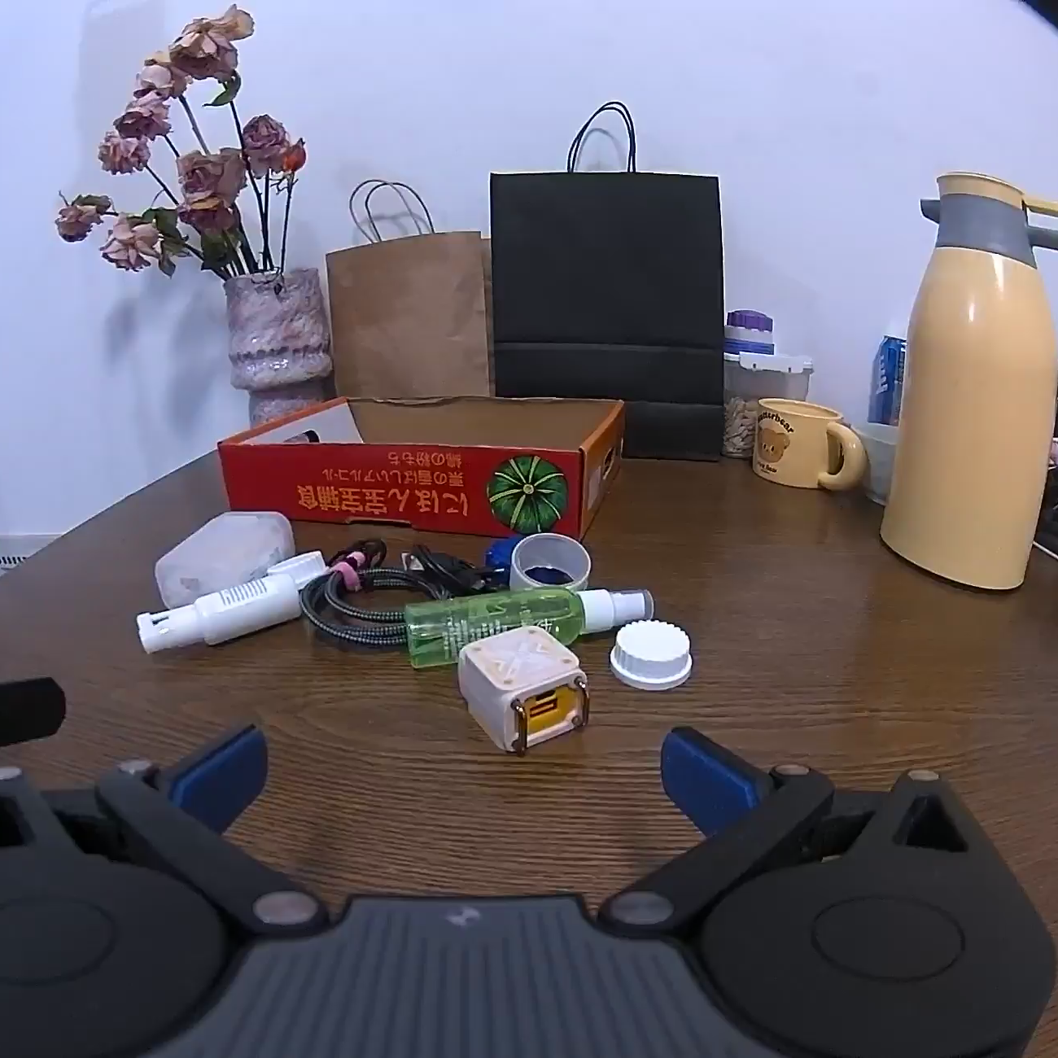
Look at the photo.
Input: To move the white cap at 651,653 onto the spot of the white spray bottle at 222,615 by the shortest path, which way does it go in the image, right or left?
Output: left
Input: To make the white spray bottle at 222,615 bump the white cube charger by a sideways shove, should the shove go leftward or rightward, as the camera sees it?
Output: rightward
